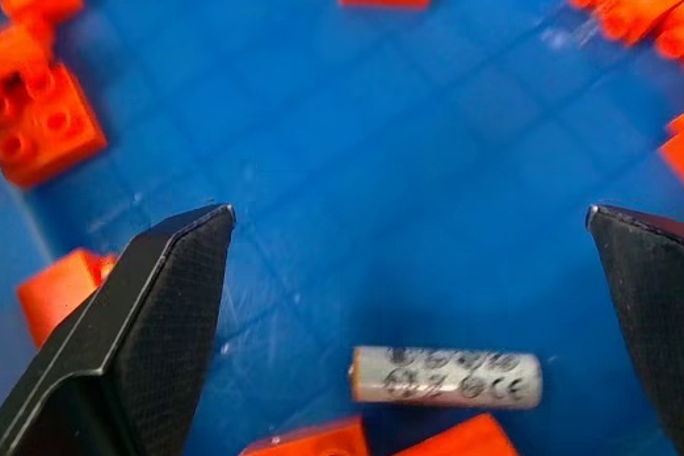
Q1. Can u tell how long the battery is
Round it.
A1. 5 centimetres

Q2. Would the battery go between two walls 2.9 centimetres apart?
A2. yes

